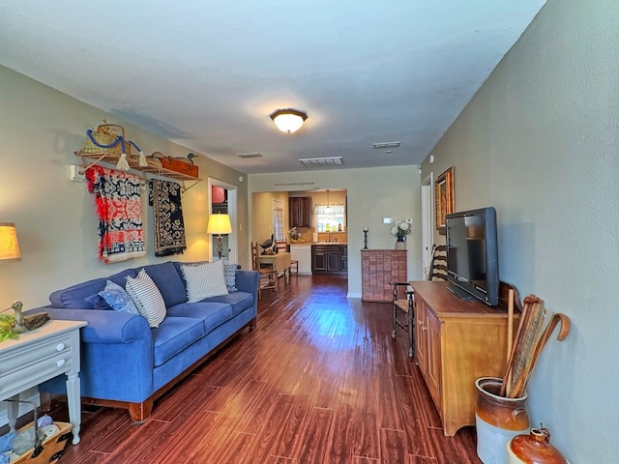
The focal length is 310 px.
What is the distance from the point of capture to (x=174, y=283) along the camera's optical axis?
3.39 meters

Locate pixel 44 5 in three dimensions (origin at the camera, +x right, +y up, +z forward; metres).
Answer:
(-1.34, 1.15, 1.58)

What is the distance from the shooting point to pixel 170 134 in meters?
3.71

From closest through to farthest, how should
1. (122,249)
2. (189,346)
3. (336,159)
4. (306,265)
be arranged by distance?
(189,346) < (122,249) < (336,159) < (306,265)

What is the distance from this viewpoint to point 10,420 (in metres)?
1.82

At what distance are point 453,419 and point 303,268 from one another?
280 inches

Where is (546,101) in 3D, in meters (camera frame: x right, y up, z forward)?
(1.20, 0.66, 1.58)

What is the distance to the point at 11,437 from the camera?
5.65 ft

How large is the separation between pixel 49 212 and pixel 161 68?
4.78 feet

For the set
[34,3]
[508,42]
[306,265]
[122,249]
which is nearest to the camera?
[34,3]

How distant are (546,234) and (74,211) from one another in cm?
343

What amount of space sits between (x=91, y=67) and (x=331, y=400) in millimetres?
2942

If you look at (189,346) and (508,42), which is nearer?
(508,42)

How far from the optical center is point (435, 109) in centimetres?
304

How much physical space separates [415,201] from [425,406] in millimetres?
4046

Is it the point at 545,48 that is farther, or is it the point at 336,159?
the point at 336,159

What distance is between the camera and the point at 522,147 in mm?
1833

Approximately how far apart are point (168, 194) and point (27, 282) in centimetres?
178

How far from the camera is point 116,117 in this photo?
10.3 ft

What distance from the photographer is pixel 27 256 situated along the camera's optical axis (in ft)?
7.53

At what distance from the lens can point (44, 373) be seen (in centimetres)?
175

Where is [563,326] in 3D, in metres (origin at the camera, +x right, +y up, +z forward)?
(1.15, -0.43, 1.41)

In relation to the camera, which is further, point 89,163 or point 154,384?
point 89,163
